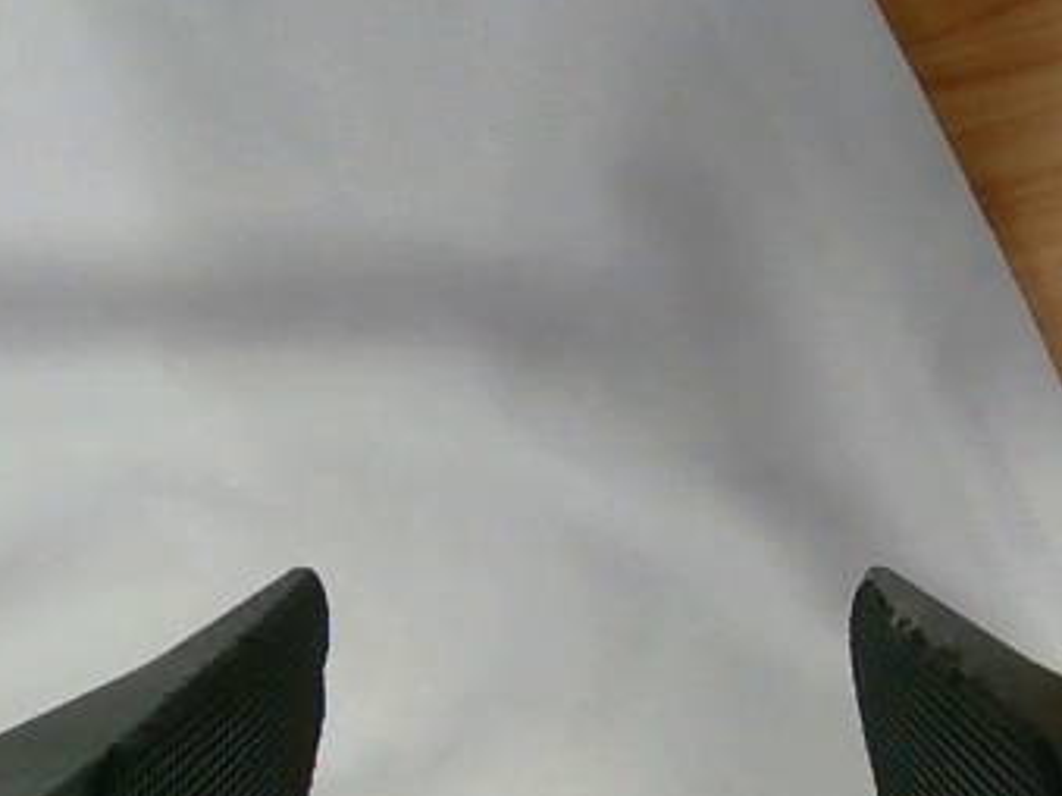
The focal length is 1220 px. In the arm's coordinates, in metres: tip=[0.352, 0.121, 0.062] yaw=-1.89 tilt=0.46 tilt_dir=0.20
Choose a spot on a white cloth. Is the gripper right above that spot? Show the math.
White cloth: pixel (358, 145)
Spot straight below the gripper: (664, 437)
Error right in the image ≈ -0.046 m
Error up in the image ≈ 0.044 m
Image right, in the arm's axes = (cos(yaw), sin(yaw)) = (cos(-1.89), sin(-1.89)) = (-0.314, -0.949)
Image up, in the arm's axes = (-sin(yaw), cos(yaw)) = (0.949, -0.314)
Move = error right × image right + error up × image up = -0.046 × (-0.314, -0.949) + 0.044 × (0.949, -0.314) = (0.056, 0.030) m
Target = tip + move = (0.352, 0.121) + (0.056, 0.030) = (0.408, 0.151) m
Length of the move = √(0.056² + 0.030²) = 0.064 m
Lined up (within 0.02 m)? 0.064 ≥ 0.02, so no
